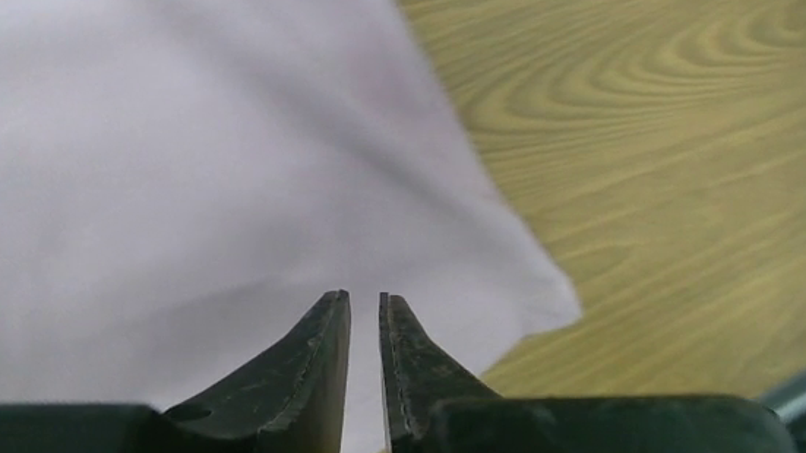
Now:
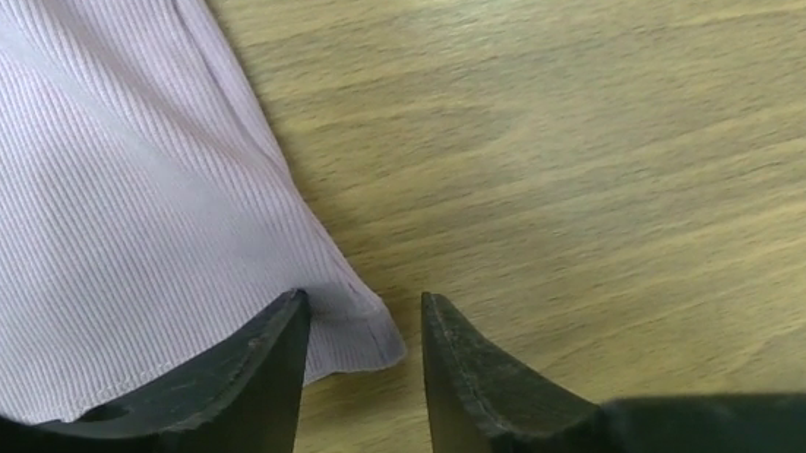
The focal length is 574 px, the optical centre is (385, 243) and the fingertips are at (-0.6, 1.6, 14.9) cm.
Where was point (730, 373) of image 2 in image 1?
[733, 379]
